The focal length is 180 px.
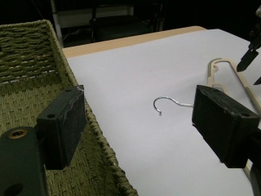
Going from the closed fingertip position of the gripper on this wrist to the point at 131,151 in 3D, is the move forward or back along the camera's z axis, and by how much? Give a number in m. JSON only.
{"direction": "forward", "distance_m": 0.159}

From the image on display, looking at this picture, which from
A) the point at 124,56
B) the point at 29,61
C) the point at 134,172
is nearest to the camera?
the point at 134,172

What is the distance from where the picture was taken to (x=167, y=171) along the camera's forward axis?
24.5cm

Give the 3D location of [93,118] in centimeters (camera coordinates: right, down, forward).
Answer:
(-3.2, 1.8, 15.1)

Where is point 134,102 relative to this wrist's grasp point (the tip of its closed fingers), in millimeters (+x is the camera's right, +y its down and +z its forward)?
(5, 13, 241)

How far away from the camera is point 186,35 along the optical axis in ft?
2.047

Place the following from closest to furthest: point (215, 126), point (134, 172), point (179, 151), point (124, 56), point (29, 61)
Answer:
1. point (215, 126)
2. point (134, 172)
3. point (179, 151)
4. point (29, 61)
5. point (124, 56)

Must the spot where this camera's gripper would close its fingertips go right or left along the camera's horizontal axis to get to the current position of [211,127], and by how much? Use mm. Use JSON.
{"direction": "right", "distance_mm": 36}

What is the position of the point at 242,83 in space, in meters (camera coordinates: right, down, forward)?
(0.258, -0.033, 0.408)

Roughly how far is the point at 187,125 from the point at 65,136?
0.892 feet

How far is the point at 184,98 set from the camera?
14.40 inches

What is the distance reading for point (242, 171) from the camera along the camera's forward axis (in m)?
0.253

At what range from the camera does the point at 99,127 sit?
0.144m

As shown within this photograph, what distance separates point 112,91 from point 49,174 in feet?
0.636

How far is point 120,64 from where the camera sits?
0.451 meters

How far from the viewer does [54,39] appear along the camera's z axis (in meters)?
0.266

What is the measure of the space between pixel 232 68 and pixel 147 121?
1.016ft

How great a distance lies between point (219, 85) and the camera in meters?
0.405

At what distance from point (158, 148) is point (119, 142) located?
0.061 metres

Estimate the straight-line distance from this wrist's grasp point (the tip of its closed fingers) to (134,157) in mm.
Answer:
177

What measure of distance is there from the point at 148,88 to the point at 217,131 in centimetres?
30.3

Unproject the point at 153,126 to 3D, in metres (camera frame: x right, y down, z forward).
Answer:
(0.040, 0.048, 0.306)

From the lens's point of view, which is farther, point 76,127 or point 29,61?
point 29,61

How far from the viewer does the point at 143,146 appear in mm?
275

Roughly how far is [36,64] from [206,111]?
1.199 feet

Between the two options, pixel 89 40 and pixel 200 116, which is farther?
pixel 89 40

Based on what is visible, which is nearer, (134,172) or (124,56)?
(134,172)
